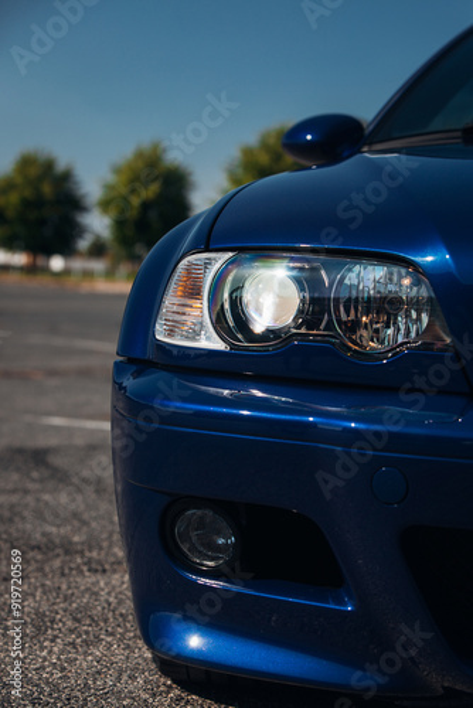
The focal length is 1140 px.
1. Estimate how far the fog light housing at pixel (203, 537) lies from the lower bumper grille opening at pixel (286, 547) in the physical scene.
15 cm.
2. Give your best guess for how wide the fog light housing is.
11 cm.
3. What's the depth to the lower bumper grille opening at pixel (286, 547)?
200 cm.
